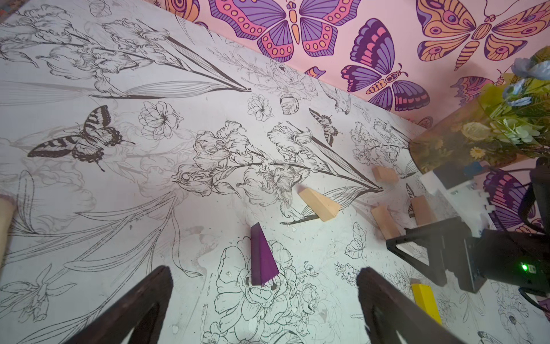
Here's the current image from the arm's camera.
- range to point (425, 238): 0.261 m
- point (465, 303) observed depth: 0.369 m
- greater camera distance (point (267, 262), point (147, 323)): Point (267, 262)
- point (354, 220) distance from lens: 0.344 m
